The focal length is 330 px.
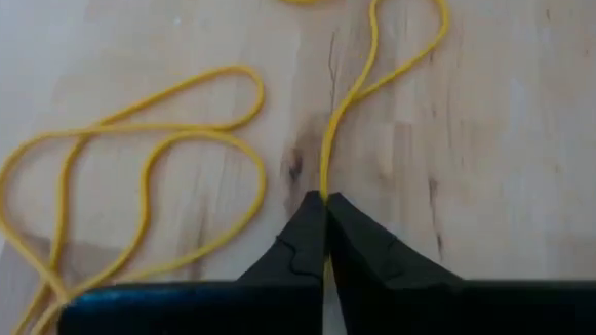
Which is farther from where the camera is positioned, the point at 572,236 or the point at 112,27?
the point at 112,27

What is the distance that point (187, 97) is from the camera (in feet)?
0.396

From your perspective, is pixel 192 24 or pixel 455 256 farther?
pixel 192 24

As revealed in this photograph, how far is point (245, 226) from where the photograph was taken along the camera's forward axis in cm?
11.0

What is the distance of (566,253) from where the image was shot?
0.105 meters

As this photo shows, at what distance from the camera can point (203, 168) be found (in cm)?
11.5

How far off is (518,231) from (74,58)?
168 mm

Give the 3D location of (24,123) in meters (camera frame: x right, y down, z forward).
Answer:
(-0.099, -0.016, 0.119)

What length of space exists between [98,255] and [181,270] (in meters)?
0.028

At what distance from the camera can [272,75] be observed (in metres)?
0.122

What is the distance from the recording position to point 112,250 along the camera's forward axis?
109mm

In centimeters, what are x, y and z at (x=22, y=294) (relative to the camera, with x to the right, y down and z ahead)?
(-8.8, 4.0, 10.6)

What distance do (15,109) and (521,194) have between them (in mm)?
180

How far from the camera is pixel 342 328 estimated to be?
0.101m

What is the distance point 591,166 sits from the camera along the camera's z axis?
0.112 m

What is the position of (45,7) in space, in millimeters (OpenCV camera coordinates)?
(-100, -64, 130)

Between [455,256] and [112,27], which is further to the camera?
[112,27]

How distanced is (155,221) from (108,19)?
0.083 meters

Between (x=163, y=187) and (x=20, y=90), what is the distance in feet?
0.223

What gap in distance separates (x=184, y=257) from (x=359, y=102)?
0.261ft

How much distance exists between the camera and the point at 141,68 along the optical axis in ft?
0.406
